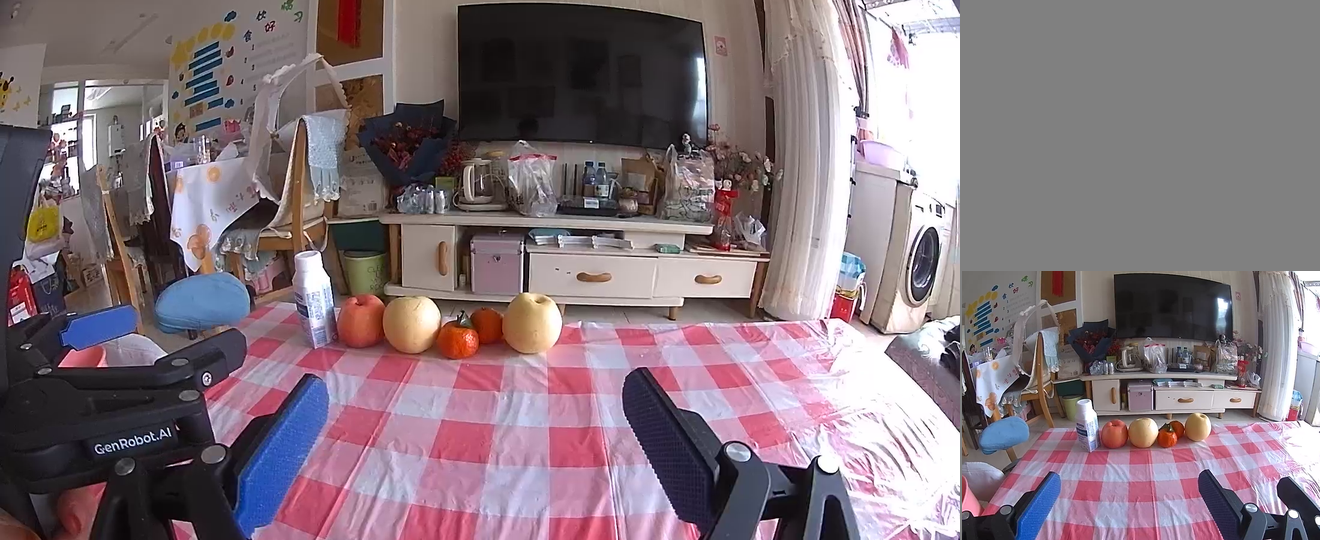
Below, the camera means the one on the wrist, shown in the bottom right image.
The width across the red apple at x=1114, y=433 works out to 7.5 cm.
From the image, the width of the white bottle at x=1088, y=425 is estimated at 5.7 cm.
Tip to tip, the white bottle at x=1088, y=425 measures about 14.0 cm.
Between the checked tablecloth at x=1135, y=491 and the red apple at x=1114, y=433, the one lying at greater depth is the red apple.
